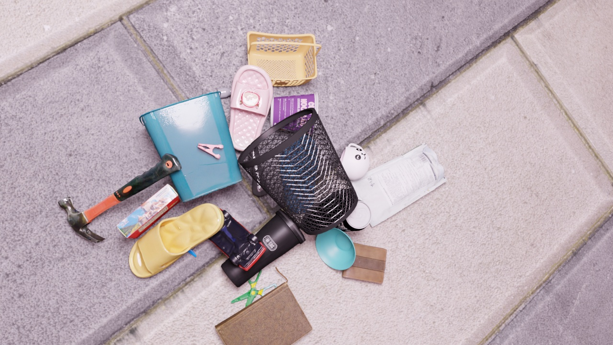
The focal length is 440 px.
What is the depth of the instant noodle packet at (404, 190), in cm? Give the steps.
Edges: (359, 199), (436, 154)
Physical span ≈ 25.8 cm
Span in pixels = √((436 − 359)² + (199 − 154)²) = 89 px
Depth = focal length × physical span / span in pixels = 440 × 25.8 / 89 = 127.6 cm
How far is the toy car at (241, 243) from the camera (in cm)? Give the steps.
Edges: (221, 209), (266, 248)
Physical span ≈ 14.7 cm
Span in pixels = √((266 − 221)² + (248 − 209)²) = 60 px
Depth = focal length × physical span / span in pixels = 440 × 14.7 / 60 = 107.8 cm
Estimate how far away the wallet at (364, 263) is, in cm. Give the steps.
Edges: (342, 271), (383, 279)
Physical span ≈ 11.5 cm
Span in pixels = √((383 − 342)² + (279 − 271)²) = 42 px
Depth = focal length × physical span / span in pixels = 440 × 11.5 / 42 = 120.5 cm
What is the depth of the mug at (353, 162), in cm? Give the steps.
Edges: (347, 145), (363, 176)
Physical span ≈ 9.7 cm
Span in pixels = √((363 − 347)² + (176 − 145)²) = 35 px
Depth = focal length × physical span / span in pixels = 440 × 9.7 / 35 = 121.9 cm
